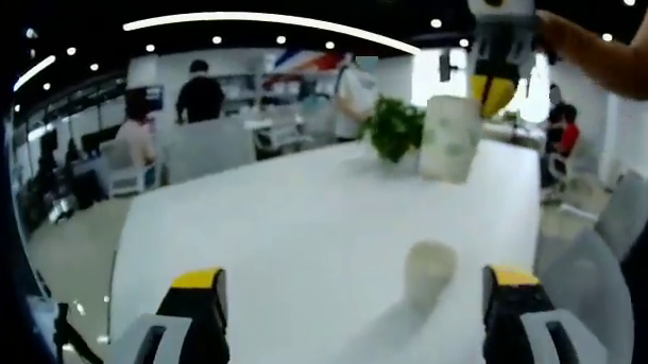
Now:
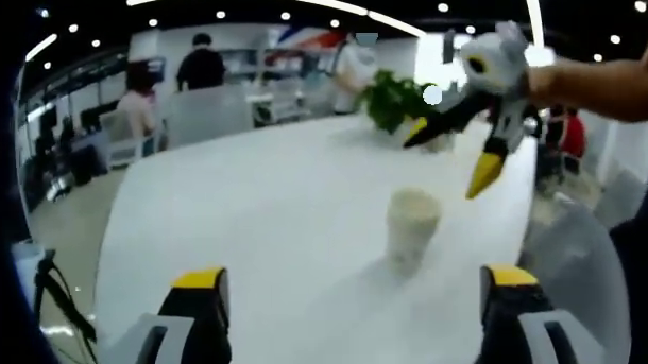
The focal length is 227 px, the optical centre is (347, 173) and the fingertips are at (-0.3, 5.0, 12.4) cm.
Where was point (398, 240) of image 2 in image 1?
[416, 290]
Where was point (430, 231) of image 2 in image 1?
[448, 279]
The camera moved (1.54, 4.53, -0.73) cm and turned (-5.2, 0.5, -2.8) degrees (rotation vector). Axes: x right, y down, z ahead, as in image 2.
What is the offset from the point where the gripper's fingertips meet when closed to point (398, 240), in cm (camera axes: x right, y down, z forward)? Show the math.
In image 1: (416, 290)
Lens distortion: too large to triangulate
Estimated depth ≈ 28.3 cm
Right of the camera ≈ 6.6 cm
Down from the camera ≈ 8.8 cm
Offset = (right, down, depth) − fingertips = (6.6, 8.8, 28.3) − (-0.3, 5.0, 12.4) = (6.9, 3.8, 15.9) cm
Is that point where the fingertips would close? no
